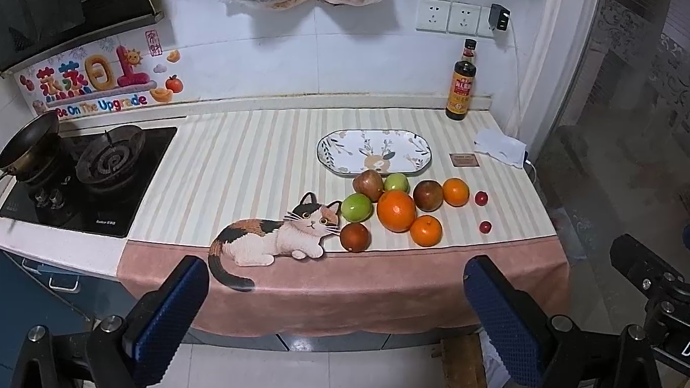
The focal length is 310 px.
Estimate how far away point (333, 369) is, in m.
1.022
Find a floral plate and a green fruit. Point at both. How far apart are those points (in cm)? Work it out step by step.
Floral plate: at (348, 152), depth: about 75.8 cm
Green fruit: at (356, 207), depth: about 59.7 cm
Offset across the image: about 11.3 cm
Depth offset = 75.8 - 59.7 = 16.1 cm
Distance = sqrt(offset across the image^2 + depth offset^2) = sqrt(11.3^2 + 16.1^2) = 19.7 cm
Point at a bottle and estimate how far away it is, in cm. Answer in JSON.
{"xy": [463, 70], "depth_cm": 75.6}
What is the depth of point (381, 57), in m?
0.799
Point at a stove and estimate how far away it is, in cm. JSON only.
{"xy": [72, 193], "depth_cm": 65.9}
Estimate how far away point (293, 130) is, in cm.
82.8
